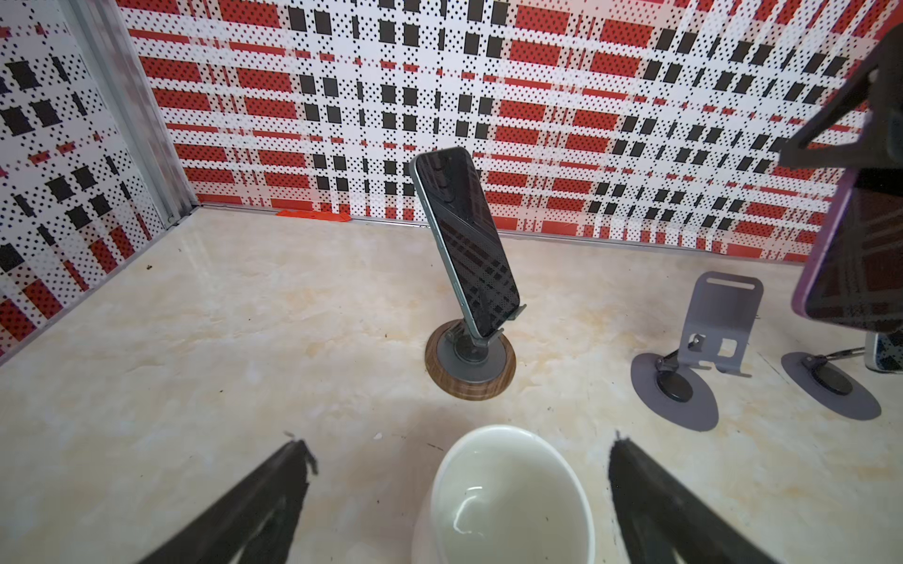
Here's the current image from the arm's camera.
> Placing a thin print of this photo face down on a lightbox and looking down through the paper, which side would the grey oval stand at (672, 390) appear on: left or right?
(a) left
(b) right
(a) left
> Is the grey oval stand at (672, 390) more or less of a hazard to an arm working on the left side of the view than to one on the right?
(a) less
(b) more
(a) less
